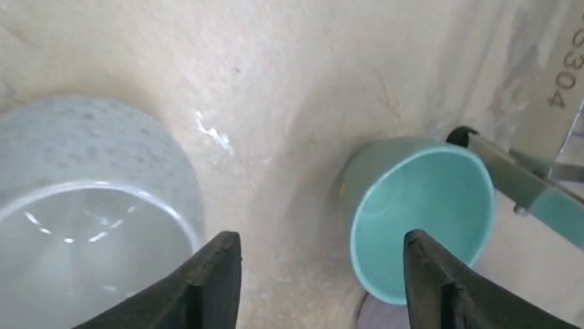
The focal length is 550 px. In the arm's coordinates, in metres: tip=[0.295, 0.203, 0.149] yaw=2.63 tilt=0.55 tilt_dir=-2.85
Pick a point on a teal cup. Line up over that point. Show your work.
Teal cup: at (404, 185)
Going straight down, the gripper lands at: (208, 84)
Gap right in the picture ≈ 0.109 m
Gap up in the picture ≈ -0.075 m
Picture right, in the arm's axes = (cos(yaw), sin(yaw)) = (cos(2.63), sin(2.63)) = (-0.872, 0.490)
Picture up, in the arm's axes = (-sin(yaw), cos(yaw)) = (-0.490, -0.872)
Move = gap right × picture right + gap up × picture up = 0.109 × (-0.872, 0.490) + (-0.075) × (-0.490, -0.872) = (-0.058, 0.119) m
Target = tip + move = (0.295, 0.203) + (-0.058, 0.119) = (0.237, 0.322) m
Length of the move = √((-0.058)² + 0.119²) = 0.132 m
Lined up before the move (within 0.02 m)? 0.132 ≥ 0.02, so no
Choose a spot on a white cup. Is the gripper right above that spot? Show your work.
White cup: at (76, 206)
Going straight down, the gripper lands at: (208, 84)
Gap right in the picture ≈ -0.071 m
Gap up in the picture ≈ -0.050 m
Picture right, in the arm's axes = (cos(yaw), sin(yaw)) = (cos(2.63), sin(2.63)) = (-0.872, 0.490)
Picture up, in the arm's axes = (-sin(yaw), cos(yaw)) = (-0.490, -0.872)
Move = gap right × picture right + gap up × picture up = -0.071 × (-0.872, 0.490) + (-0.050) × (-0.490, -0.872) = (0.086, 0.009) m
Target = tip + move = (0.295, 0.203) + (0.086, 0.009) = (0.381, 0.212) m
Length of the move = √(0.086² + 0.009²) = 0.086 m
Lined up (within 0.02 m)? 0.086 ≥ 0.02, so no
